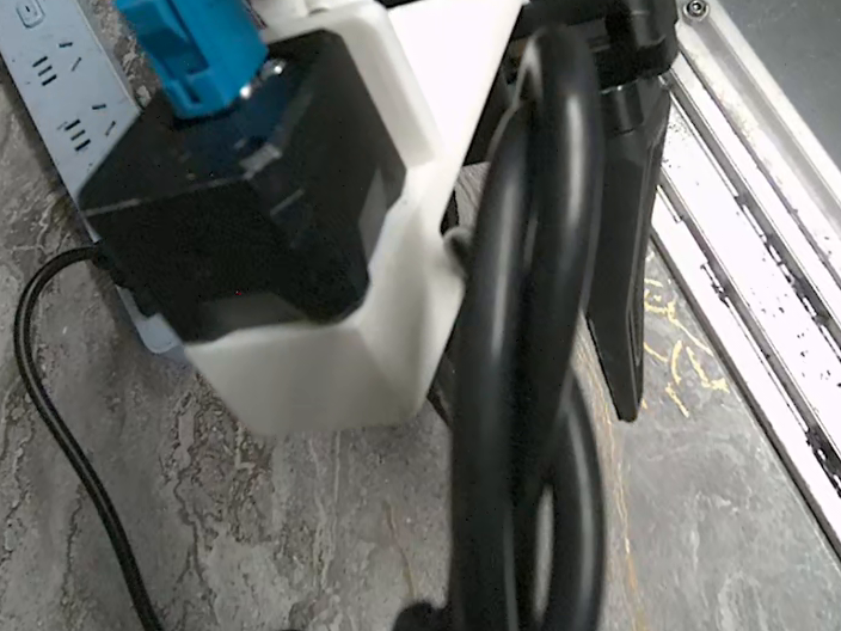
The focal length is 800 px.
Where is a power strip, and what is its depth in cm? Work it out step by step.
Pixel: (60, 68)
Edges: (17, 91), (103, 47)
Size in pixels = √((103 - 17)² + (91 - 47)²) = 97 px
True size ≈ 4.6 cm
Distance = focal length · true size / size in pixels = 800 · 4.6 / 97 = 37.9 cm
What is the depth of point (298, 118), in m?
0.104
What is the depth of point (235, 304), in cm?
11.1
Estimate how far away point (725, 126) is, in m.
0.379
